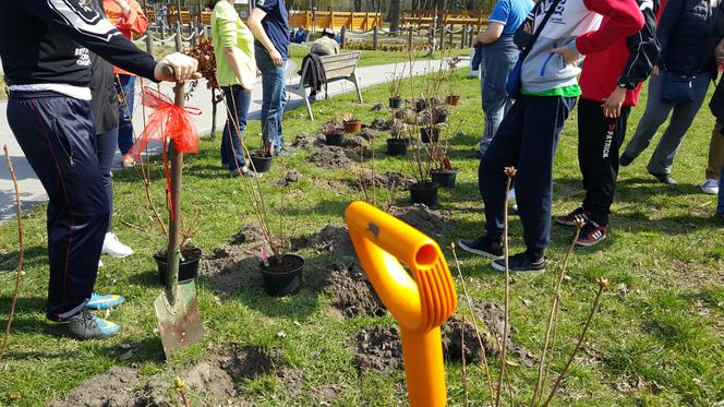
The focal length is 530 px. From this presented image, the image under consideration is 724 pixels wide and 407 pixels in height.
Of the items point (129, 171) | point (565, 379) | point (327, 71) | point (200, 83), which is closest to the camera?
point (565, 379)

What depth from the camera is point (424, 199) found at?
464 centimetres

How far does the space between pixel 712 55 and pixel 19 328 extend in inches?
222

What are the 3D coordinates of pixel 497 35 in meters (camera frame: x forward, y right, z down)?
(5.10, 1.31, -1.62)

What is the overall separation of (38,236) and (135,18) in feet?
6.50

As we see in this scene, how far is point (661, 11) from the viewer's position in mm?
4664

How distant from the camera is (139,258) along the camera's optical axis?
11.9 ft

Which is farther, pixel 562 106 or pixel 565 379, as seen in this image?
pixel 562 106

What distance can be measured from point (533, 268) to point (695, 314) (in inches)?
36.3

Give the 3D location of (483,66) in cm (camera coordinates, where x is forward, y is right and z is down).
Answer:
(557, 128, -145)

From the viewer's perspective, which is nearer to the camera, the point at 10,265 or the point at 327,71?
the point at 10,265

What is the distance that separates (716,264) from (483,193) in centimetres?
172

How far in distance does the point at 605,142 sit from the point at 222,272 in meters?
2.75

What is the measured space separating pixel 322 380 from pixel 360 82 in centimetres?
1078

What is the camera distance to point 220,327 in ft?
9.15

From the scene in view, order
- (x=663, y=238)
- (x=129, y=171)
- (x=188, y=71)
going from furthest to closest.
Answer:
(x=129, y=171), (x=663, y=238), (x=188, y=71)

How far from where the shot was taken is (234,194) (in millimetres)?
4844

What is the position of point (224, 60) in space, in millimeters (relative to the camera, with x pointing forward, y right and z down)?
(4766, -1244, -1288)

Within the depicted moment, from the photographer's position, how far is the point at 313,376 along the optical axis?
249 cm

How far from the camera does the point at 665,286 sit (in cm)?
338

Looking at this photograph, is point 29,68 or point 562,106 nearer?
point 29,68

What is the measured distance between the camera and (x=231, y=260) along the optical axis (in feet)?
11.4

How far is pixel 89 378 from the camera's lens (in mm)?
2389
